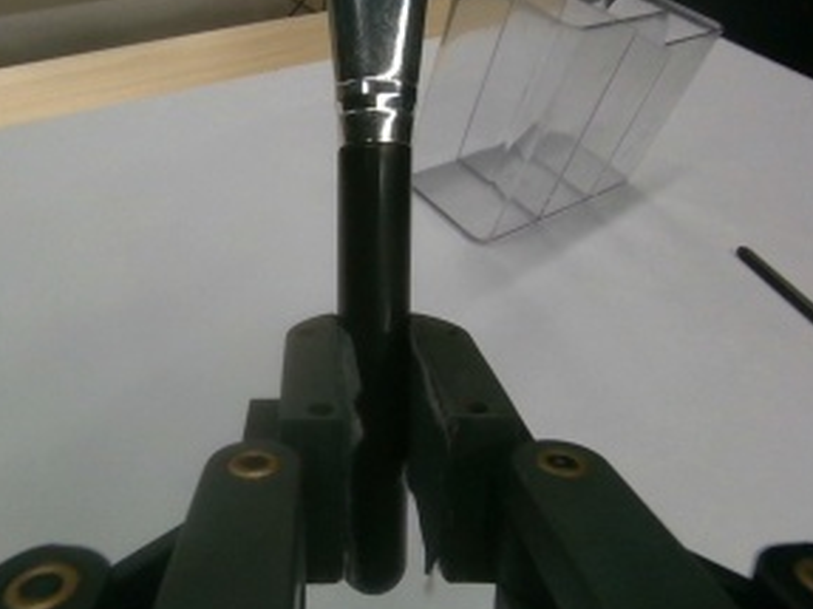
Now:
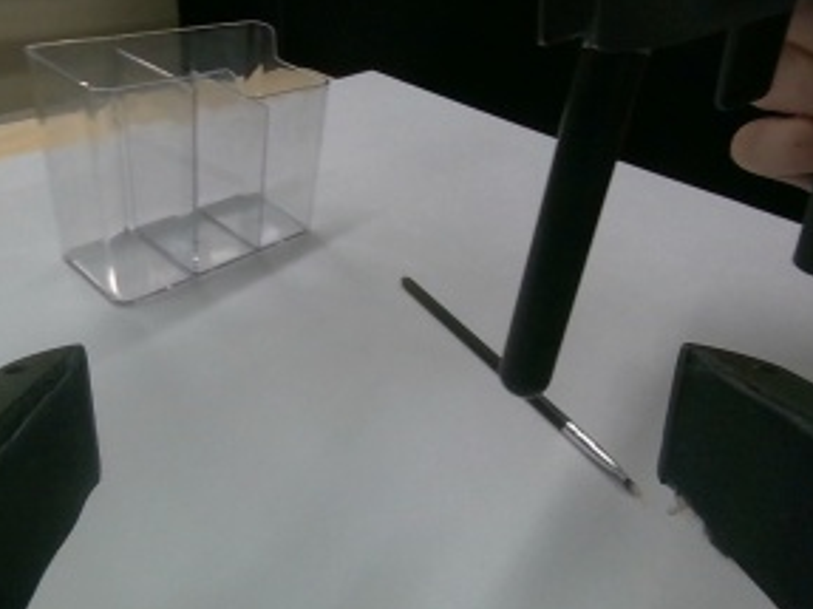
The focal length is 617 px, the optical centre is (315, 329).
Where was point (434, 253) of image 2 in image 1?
[759, 222]
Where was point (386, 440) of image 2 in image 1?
[770, 422]
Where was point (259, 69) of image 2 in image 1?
out of view
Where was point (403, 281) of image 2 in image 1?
[739, 250]
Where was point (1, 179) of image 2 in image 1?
[312, 89]
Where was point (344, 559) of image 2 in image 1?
[764, 537]
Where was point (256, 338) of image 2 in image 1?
[612, 295]
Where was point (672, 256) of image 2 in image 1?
out of view
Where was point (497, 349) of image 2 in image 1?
out of view
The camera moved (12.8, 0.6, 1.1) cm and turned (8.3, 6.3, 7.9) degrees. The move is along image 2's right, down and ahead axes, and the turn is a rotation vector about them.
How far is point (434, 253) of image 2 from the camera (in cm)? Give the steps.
Match in image 1: (759, 222)
Lens distortion: small
Corrected for the turn = (759, 222) rotated by (-8.3, -6.3, -7.9) degrees = (645, 266)
Parallax in x = 645 - 434 = 211 px
Pixels from centre = 645 - 315 = 330 px
Depth = (focal length * move right - pixels from centre * move ahead) / parallax = (617 * 12.8 - 330 * 1.1) / 211 = (7897.6 - 363) / 211 = 7534.6 / 211 = 35.7 cm
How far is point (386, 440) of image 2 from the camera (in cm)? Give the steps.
Match in image 1: (770, 422)
Lens distortion: small
Corrected for the turn = (770, 422) rotated by (-8.3, -6.3, -7.9) degrees = (696, 449)
Parallax in x = 696 - 386 = 310 px
Pixels from centre = 696 - 315 = 381 px
Depth = (focal length * move right - pixels from centre * move ahead) / parallax = (617 * 12.8 - 381 * 1.1) / 310 = (7897.6 - 419.1) / 310 = 7478.5 / 310 = 24.1 cm
